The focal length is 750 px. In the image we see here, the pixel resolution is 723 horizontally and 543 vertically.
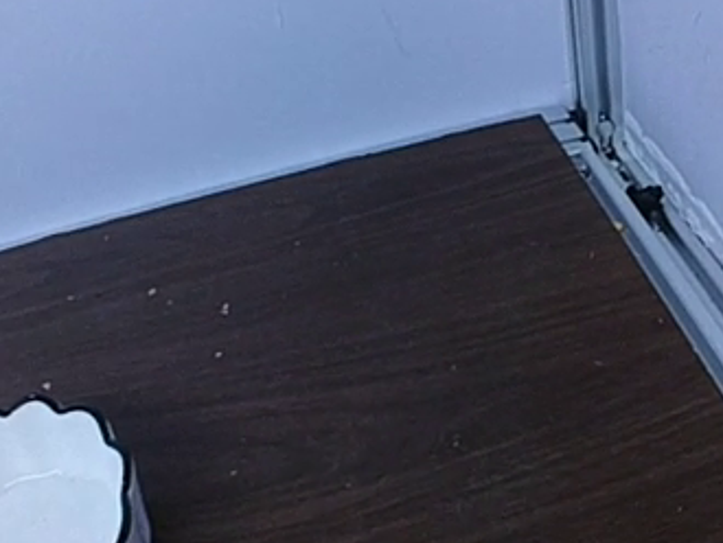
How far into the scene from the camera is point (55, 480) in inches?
12.07

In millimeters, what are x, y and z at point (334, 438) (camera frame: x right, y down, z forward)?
(-13, 73, 321)

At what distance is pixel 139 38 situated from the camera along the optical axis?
47.4 centimetres

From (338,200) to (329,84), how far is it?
0.091 m

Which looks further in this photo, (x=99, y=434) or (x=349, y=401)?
(x=349, y=401)

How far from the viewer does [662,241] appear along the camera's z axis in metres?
0.411

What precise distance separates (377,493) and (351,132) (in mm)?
301

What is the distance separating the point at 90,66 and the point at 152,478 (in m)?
0.294

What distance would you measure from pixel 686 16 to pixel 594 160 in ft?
0.373

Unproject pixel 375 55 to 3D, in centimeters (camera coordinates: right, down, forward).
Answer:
(0.8, -14.7, 49.7)

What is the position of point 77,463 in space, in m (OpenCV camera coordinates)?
(-0.125, 0.083, 0.302)

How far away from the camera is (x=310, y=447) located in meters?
0.320

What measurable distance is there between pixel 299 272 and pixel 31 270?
209 mm

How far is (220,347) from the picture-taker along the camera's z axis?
387mm

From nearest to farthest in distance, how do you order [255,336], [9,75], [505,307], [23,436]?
[23,436]
[505,307]
[255,336]
[9,75]

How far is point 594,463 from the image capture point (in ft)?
0.911

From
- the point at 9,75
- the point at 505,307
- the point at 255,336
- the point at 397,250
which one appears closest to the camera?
the point at 505,307

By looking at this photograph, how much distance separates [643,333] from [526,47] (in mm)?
259

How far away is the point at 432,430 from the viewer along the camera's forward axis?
1.024 ft

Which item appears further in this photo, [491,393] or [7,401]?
[7,401]

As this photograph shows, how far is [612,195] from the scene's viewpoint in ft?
1.360

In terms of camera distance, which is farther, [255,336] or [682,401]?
[255,336]

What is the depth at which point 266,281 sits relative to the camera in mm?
421
